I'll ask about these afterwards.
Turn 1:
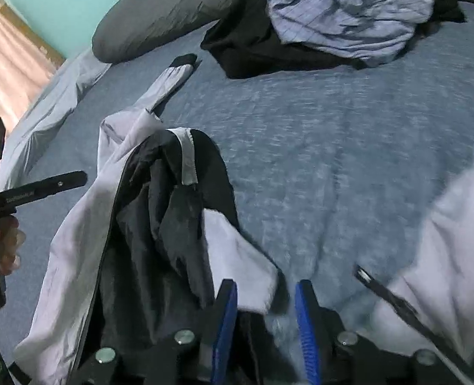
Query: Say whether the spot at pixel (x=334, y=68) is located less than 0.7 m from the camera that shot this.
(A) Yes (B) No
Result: (A)
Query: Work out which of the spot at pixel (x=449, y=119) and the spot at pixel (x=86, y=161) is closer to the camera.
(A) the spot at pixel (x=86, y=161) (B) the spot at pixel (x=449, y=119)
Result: (B)
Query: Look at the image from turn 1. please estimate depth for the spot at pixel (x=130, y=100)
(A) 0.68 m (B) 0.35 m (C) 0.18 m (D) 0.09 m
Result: (A)
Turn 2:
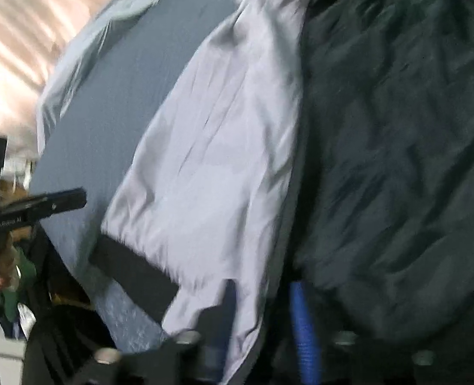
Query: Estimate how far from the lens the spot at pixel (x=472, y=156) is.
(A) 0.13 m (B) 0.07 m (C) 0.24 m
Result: (A)
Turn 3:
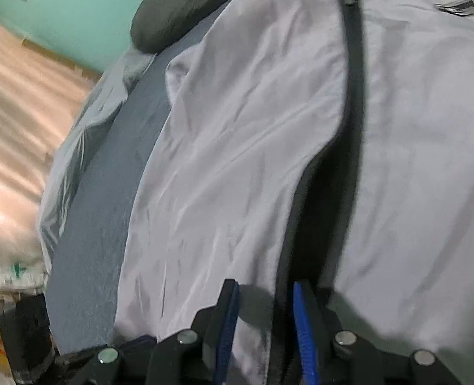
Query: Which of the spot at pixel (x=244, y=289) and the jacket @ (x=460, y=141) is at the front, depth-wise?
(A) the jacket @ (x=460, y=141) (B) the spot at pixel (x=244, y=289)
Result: (A)
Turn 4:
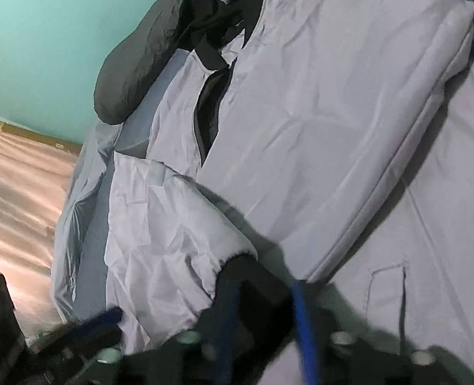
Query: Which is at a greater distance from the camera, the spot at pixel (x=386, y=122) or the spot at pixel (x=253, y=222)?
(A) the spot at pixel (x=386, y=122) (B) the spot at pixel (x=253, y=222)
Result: (B)
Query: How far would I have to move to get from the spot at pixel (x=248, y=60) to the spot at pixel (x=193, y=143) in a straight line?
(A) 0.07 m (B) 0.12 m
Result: (B)
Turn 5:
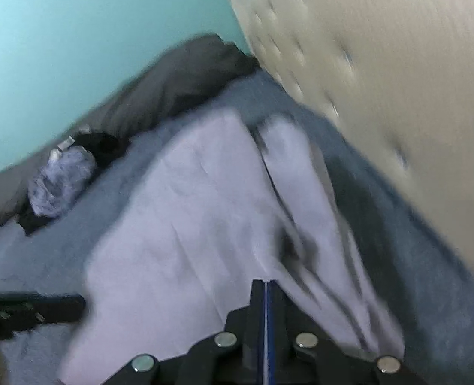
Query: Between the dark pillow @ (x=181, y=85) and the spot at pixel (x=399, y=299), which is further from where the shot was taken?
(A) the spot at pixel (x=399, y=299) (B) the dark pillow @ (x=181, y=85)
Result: (B)
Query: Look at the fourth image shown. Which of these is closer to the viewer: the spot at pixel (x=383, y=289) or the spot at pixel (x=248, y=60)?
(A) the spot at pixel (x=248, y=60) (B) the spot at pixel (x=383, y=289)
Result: (B)
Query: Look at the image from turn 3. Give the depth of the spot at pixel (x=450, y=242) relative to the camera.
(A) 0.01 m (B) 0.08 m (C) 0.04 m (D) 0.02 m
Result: (B)
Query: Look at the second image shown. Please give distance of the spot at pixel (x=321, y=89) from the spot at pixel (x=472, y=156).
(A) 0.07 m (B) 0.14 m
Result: (B)
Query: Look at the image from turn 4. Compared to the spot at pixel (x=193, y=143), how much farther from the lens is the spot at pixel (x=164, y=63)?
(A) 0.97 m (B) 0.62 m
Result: (B)
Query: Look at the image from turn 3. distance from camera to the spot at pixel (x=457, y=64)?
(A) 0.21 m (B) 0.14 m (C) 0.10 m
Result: (C)
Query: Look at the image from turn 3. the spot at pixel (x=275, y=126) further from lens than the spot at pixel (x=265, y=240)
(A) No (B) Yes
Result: (B)
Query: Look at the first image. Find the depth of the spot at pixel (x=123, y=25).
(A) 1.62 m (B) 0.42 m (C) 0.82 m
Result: (C)
